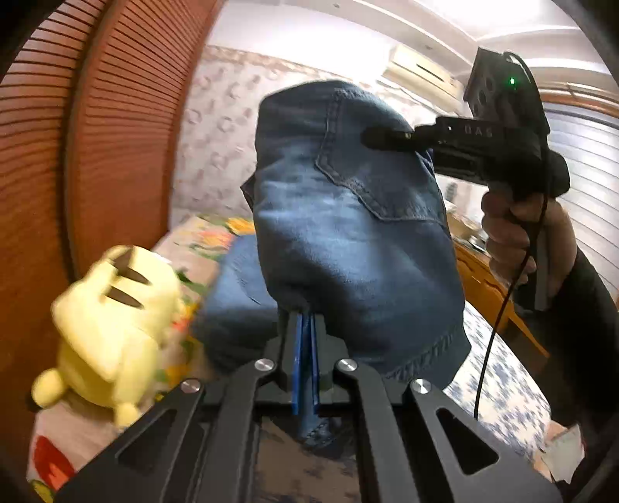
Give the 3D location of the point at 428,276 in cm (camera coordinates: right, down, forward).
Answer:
(8.4, 1.3, 15.0)

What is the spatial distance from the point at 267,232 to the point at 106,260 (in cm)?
46.6

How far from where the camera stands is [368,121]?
0.151m

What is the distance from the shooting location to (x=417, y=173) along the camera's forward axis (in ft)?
0.524

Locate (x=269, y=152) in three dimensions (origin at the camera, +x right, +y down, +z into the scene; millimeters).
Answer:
(-27, -75, 156)

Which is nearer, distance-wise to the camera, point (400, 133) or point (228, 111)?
point (400, 133)

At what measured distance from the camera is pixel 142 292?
16.48 inches

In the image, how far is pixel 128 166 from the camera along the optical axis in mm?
599

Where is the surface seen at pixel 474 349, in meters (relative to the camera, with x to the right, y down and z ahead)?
(0.359, 0.198, 0.391)

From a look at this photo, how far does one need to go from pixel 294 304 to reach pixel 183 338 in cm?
52.3

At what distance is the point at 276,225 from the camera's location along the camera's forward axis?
0.453 feet

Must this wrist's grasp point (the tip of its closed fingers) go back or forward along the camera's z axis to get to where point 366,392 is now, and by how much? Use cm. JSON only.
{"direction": "back", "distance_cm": 6.8}

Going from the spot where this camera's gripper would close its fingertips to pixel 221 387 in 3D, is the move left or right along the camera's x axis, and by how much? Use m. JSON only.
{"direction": "left", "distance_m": 0.028}

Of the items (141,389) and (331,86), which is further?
(141,389)

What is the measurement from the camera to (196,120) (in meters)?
1.592

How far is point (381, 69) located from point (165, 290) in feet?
7.285

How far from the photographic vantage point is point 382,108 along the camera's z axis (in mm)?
148

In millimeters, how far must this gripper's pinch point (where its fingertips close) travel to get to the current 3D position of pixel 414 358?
78

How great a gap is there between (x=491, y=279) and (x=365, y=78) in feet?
6.265

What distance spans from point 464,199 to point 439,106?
0.978 m

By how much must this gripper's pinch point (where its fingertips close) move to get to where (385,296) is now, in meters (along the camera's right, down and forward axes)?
(0.045, -0.012, 0.000)

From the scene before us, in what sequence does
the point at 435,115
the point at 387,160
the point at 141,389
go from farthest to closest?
1. the point at 435,115
2. the point at 141,389
3. the point at 387,160

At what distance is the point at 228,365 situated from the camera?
0.235 m

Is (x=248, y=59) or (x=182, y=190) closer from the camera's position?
(x=248, y=59)

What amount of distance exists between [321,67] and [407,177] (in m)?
2.090

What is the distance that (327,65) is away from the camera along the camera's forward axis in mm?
1548

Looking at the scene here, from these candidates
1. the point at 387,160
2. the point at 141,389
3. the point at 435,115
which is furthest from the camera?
the point at 435,115
